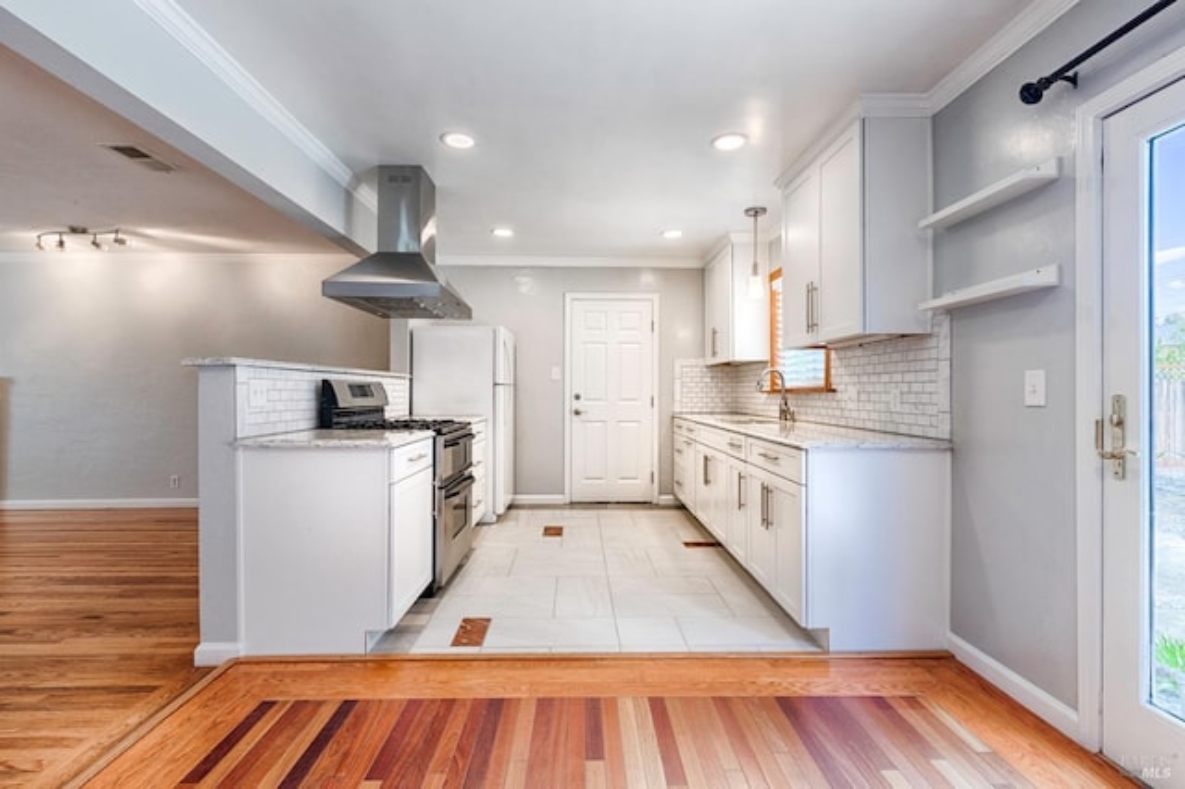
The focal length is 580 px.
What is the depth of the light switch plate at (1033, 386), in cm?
195.5
